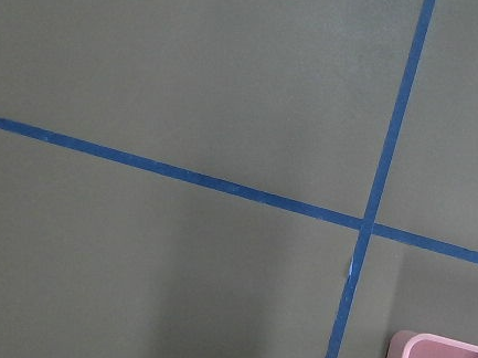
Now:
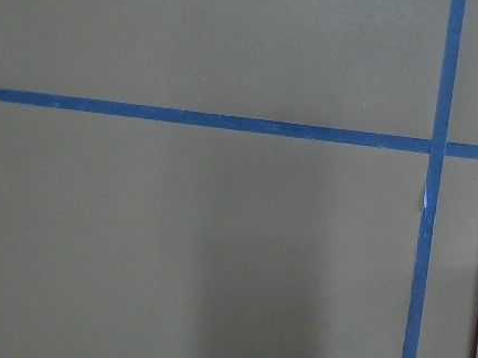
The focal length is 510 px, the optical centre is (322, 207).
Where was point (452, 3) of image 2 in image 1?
[393, 113]
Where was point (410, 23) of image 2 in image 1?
[358, 123]
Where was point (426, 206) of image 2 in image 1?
[351, 274]
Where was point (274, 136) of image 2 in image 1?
[232, 196]
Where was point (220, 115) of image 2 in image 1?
[188, 171]
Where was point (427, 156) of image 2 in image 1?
[357, 232]
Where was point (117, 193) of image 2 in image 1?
[85, 224]
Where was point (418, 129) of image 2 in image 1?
[353, 209]
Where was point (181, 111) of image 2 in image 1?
[155, 162]
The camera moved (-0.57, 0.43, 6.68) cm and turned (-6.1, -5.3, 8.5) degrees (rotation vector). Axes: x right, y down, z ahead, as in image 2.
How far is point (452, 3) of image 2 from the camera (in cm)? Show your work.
Match in image 1: (393, 113)
Lens distortion: small
Corrected for the turn = (393, 113) rotated by (6.1, 5.3, -8.5) degrees = (425, 40)
Disparity in y = 40 - 3 = 37 px
Pixels from centre = 40 - 207 = -167 px
Depth = (focal length · move down - pixels from centre · move ahead) / disparity = (510 · 0.43 - (-167) · 6.68) / 37 = (219.3 - (-1115.56)) / 37 = 1334.86 / 37 = 36.1 cm
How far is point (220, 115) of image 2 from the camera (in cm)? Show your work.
Match in image 1: (188, 171)
Lens distortion: small
Corrected for the turn = (188, 171) rotated by (6.1, 5.3, -8.5) degrees = (228, 134)
Disparity in y = 134 - 115 = 19 px
Pixels from centre = 134 - 207 = -73 px
Depth = (focal length · move down - pixels from centre · move ahead) / disparity = (510 · 0.43 - (-73) · 6.68) / 19 = (219.3 - (-487.64)) / 19 = 706.94 / 19 = 37.2 cm
